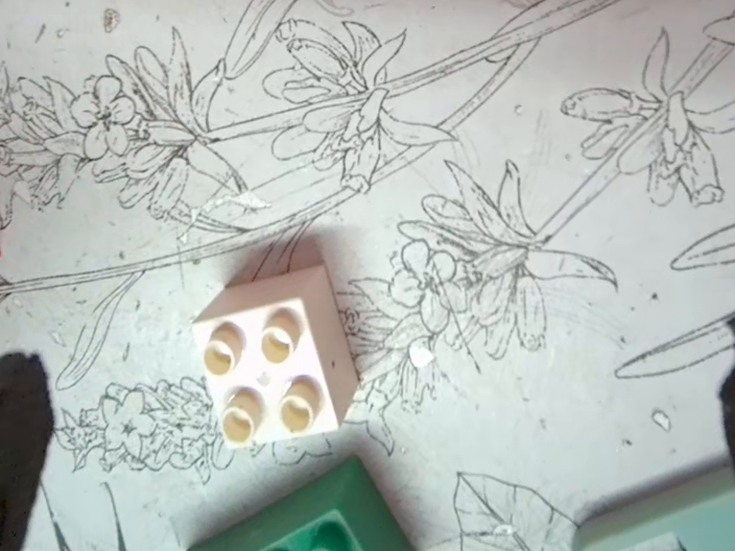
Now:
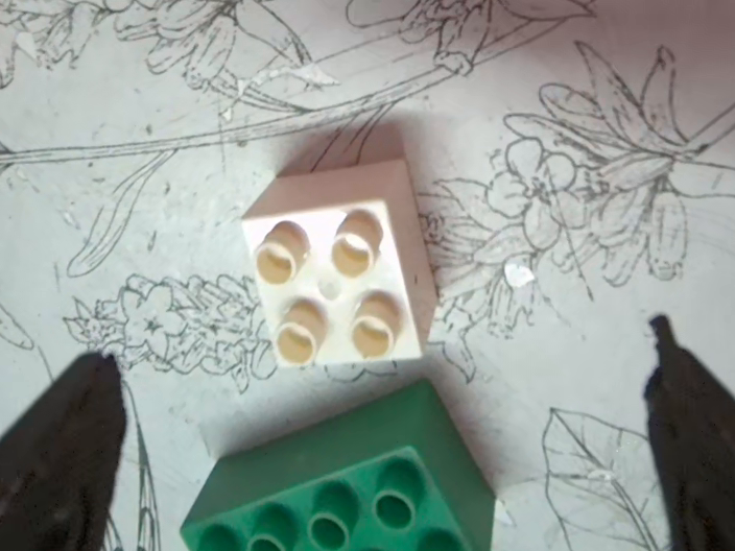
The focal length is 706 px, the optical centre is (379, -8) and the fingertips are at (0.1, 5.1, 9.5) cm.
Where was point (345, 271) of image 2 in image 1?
[273, 359]
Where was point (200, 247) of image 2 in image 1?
[166, 354]
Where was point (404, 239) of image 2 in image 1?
[323, 330]
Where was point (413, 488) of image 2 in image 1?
[340, 547]
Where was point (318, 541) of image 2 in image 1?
out of view
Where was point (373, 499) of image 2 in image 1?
out of view
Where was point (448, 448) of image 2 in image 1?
[376, 516]
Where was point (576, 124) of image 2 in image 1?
[452, 226]
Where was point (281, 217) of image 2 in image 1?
[222, 318]
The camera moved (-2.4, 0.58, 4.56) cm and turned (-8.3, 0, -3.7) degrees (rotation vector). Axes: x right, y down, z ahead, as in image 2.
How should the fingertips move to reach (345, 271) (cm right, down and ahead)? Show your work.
Match in image 1: (273, 359)
Lens distortion: small
Without the rotation = (273, 359) rotated by (8.3, 0, 3.7) degrees = (260, 231)
Disparity in x = 260 − 345 = -85 px
Pixels from centre = 260 − 379 = -119 px
Depth = (focal length × move right − pixels from centre × move ahead) ÷ disparity = (706 × (-2.4) − (-119) × 4.56) ÷ (-85) = (-1694.4 − (-542.64)) ÷ (-85) = -1151.76 ÷ (-85) = 13.6 cm
Right of the camera ≈ -0.6 cm
Down from the camera ≈ 5.0 cm
Offset = (right, down, depth) − fingertips = (-0.6, 5.0, 13.6) − (0.1, 5.1, 9.5) = (-0.7, -0.1, 4.1) cm
Between the fingers? no
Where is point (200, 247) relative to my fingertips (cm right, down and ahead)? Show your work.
Match in image 1: (166, 354)
Lens distortion: small
Without the rotation = (166, 354) rotated by (8.3, 0, 3.7) degrees = (160, 220)
Disparity in x = 160 − 200 = -40 px
Pixels from centre = 160 − 379 = -219 px
Depth = (focal length × move right − pixels from centre × move ahead) ÷ disparity = (706 × (-2.4) − (-219) × 4.56) ÷ (-40) = (-1694.4 − (-998.64)) ÷ (-40) = -695.76 ÷ (-40) = 17.4 cm
Right of the camera ≈ -4.4 cm
Down from the camera ≈ 5.8 cm
Offset = (right, down, depth) − fingertips = (-4.4, 5.8, 17.4) − (0.1, 5.1, 9.5) = (-4.5, 0.7, 7.9) cm
Between the fingers? no
